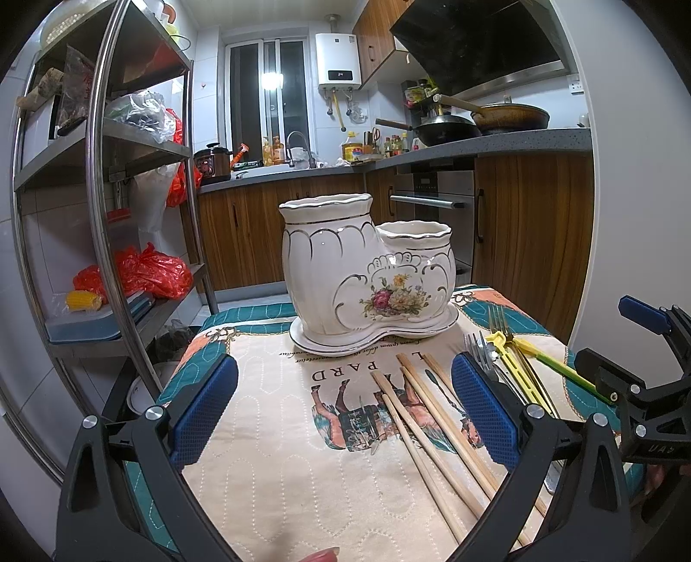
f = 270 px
The holder located at (367, 276) lies at a distance from the chopsticks located at (436, 413) of about 13 centimetres.
From the lens, the chopsticks located at (436, 413) are about 18 centimetres away.
Judging by eye, the spot at pixel (170, 309) is 56 centimetres from the camera.
